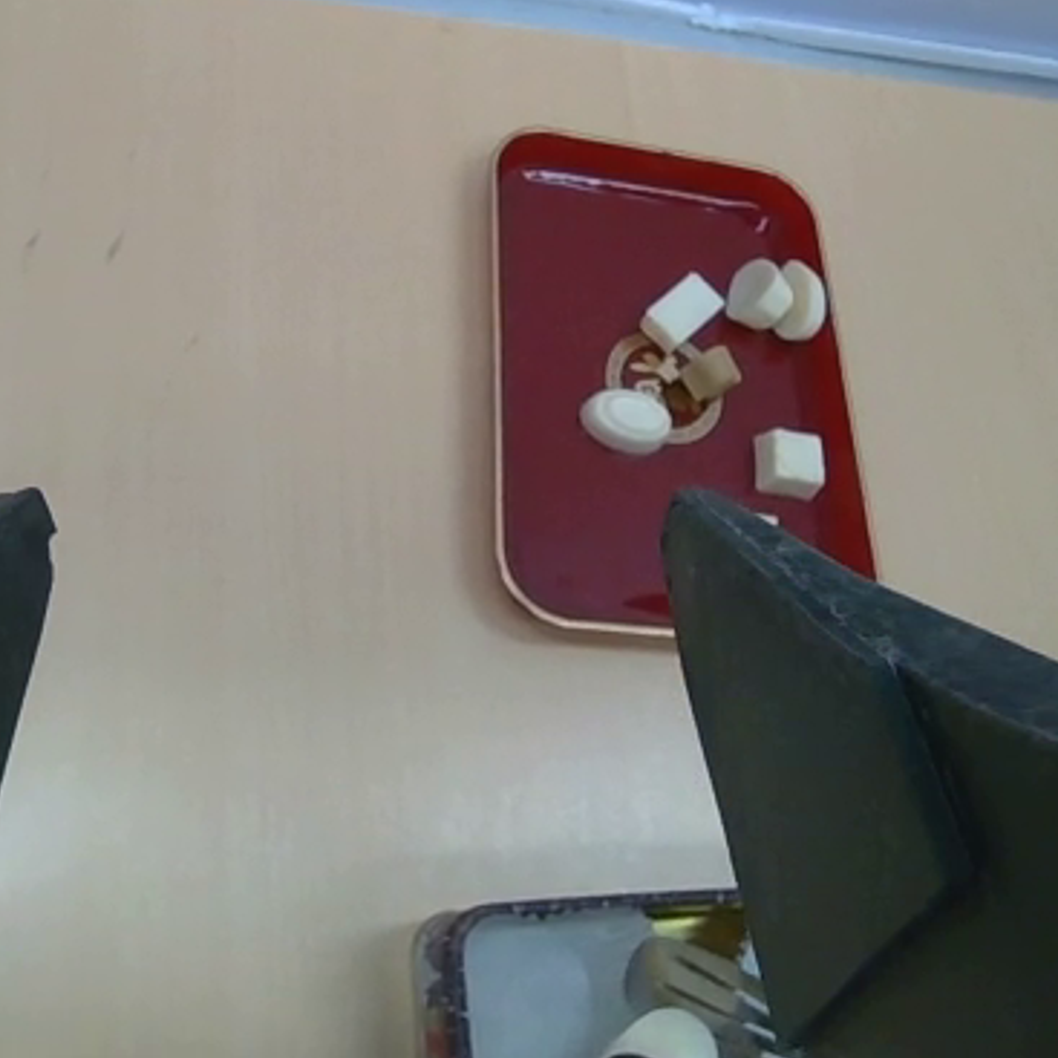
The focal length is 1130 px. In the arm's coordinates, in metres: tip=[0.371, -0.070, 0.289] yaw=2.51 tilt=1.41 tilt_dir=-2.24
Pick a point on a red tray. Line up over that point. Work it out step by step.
Red tray: at (601, 223)
Spot straight below the gripper: (205, 831)
Gap right in the picture ≈ 0.165 m
Gap up in the picture ≈ 0.274 m
Picture right, in the arm's axes = (cos(yaw), sin(yaw)) = (cos(2.51), sin(2.51)) = (-0.807, 0.590)
Picture up, in the arm's axes = (-sin(yaw), cos(yaw)) = (-0.590, -0.807)
Move = gap right · picture right + gap up · picture up = 0.165 · (-0.807, 0.590) + 0.274 · (-0.590, -0.807) = (-0.295, -0.124) m
Target = tip + move = (0.371, -0.070) + (-0.295, -0.124) = (0.076, -0.194) m
Distance to move = √((-0.295)² + (-0.124)²) = 0.320 m
Lined up before moving (within 0.02 m)? 0.320 ≥ 0.02, so no
